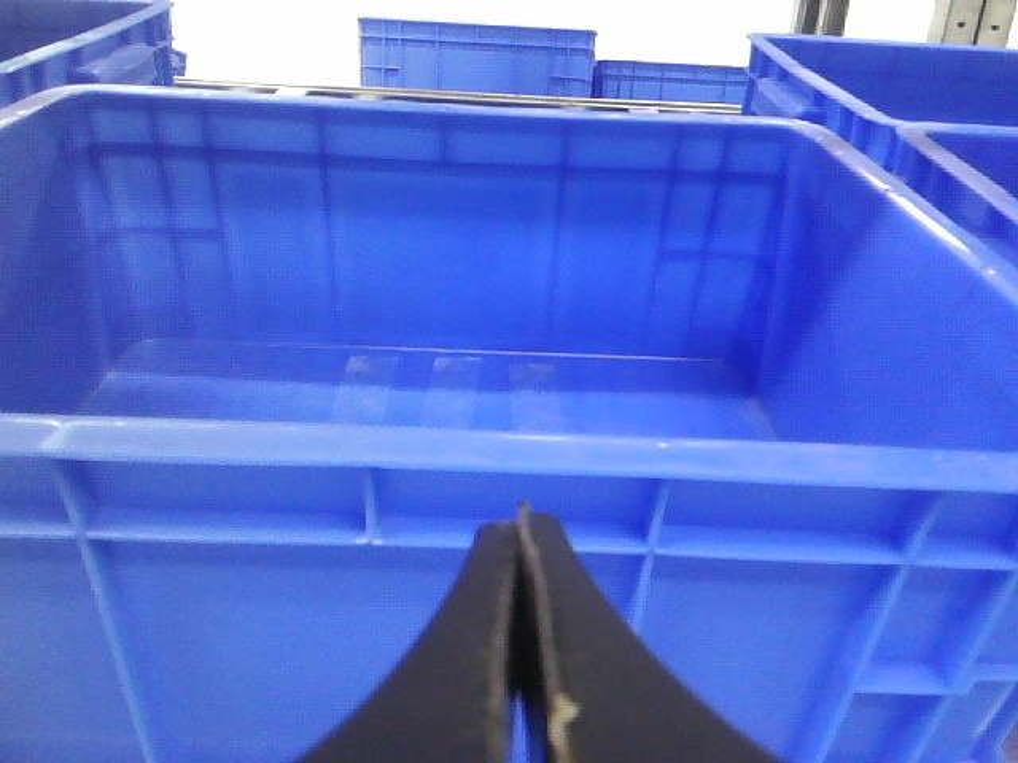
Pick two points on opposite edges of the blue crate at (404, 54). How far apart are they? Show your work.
Real size ≈ 35.2 cm
Edge pixels: (361, 51), (593, 64)
Apparent size = √((593 − 361)² + (64 − 51)²) = 232 px
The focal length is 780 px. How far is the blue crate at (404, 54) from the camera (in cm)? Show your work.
Distance = focal length × real size / apparent size = 780 × 35.2 / 232 = 118.3 cm
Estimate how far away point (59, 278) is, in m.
0.406
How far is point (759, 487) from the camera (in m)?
0.175
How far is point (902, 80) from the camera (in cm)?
71.2
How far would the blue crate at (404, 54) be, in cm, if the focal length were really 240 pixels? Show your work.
Distance = focal length × real size / apparent size = 240 × 35.2 / 232 = 36.4 cm
